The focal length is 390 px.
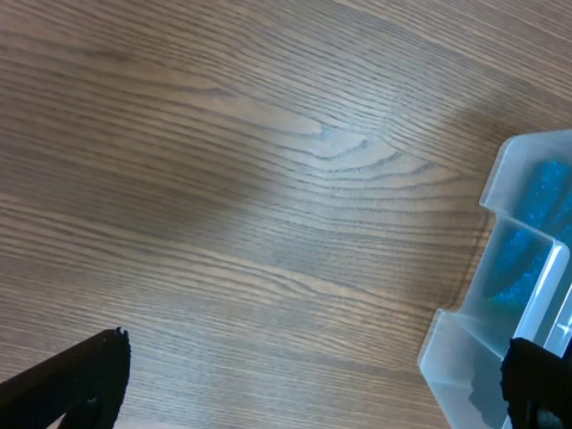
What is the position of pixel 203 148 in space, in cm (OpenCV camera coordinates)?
(-6.1, -5.0, 29.7)

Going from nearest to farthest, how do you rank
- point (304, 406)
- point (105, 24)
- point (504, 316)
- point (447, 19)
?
point (105, 24) → point (447, 19) → point (504, 316) → point (304, 406)

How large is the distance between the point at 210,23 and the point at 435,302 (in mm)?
298

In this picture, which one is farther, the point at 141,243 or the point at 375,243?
the point at 375,243

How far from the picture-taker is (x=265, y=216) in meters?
0.313

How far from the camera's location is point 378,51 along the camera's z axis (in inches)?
11.60

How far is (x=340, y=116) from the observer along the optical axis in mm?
302

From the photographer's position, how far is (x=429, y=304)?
0.348 m

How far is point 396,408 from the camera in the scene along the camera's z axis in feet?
1.207

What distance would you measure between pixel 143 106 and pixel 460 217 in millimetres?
273

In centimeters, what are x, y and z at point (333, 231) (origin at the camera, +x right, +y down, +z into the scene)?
(4.0, 1.5, 32.2)

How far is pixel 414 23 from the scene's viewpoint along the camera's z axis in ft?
0.962

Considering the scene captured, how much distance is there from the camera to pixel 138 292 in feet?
1.032

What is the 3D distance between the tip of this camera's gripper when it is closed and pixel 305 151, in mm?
227

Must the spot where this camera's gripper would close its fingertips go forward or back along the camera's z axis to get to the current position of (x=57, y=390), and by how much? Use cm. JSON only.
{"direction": "back", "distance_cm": 2.1}

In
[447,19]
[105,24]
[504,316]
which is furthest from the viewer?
[504,316]

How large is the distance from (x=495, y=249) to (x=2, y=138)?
399 millimetres

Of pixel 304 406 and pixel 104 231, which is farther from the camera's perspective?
pixel 304 406

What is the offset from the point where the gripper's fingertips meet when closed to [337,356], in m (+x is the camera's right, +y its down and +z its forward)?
(0.041, 0.095, 0.253)

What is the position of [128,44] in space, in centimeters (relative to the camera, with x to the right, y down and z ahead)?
(-10.9, -11.8, 27.6)

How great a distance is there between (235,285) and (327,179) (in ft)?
0.377

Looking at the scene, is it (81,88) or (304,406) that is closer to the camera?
(81,88)

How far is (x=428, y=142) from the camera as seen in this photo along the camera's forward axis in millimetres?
315

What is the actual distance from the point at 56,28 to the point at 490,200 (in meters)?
0.358

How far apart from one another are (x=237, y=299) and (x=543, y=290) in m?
0.225

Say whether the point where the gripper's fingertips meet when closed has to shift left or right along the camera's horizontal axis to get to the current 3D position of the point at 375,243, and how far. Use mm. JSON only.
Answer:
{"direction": "right", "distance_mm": 71}

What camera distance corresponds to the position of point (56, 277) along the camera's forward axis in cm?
30.5
